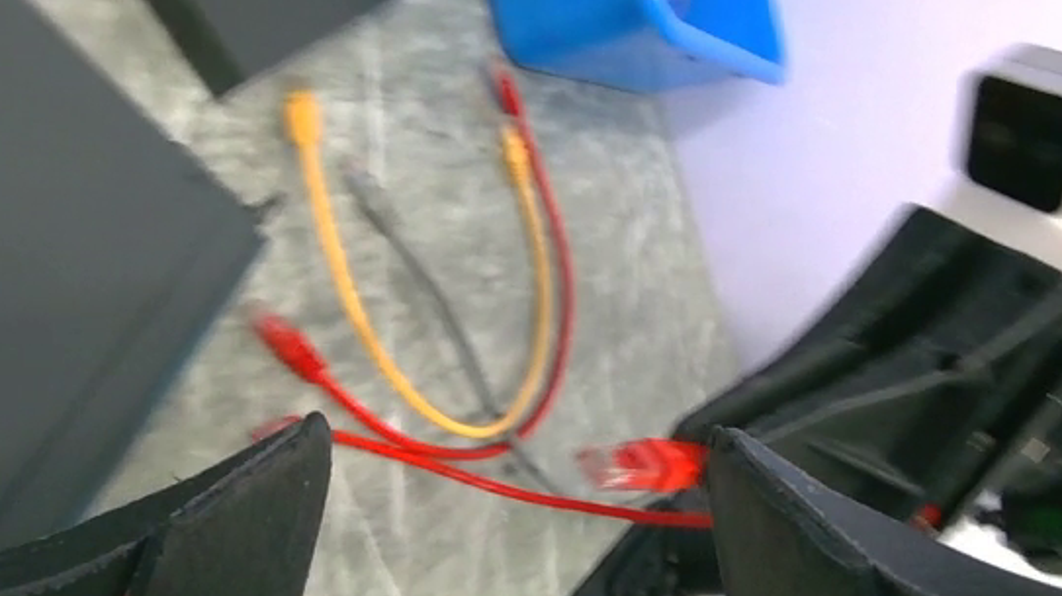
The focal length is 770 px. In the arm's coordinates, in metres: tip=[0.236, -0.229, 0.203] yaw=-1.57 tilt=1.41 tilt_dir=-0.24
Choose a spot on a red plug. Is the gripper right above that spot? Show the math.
Red plug: pixel (286, 342)
Spot straight below the gripper: (59, 525)
Offset right in the image ~ 0.070 m
Offset up in the image ~ 0.089 m
Image right, in the arm's axes = (cos(yaw), sin(yaw)) = (cos(-1.57), sin(-1.57)) = (0.001, -1.000)
Image up, in the arm's axes = (-sin(yaw), cos(yaw)) = (1.000, 0.001)
Move = offset right * image right + offset up * image up = 0.070 * (0.001, -1.000) + 0.089 * (1.000, 0.001) = (0.089, -0.070) m
Target = tip + move = (0.236, -0.229) + (0.089, -0.070) = (0.325, -0.299) m
Distance to move = sqrt(0.089**2 + (-0.070)**2) = 0.113 m
Lined up (within 0.02 m)? 0.113 >= 0.02, so no
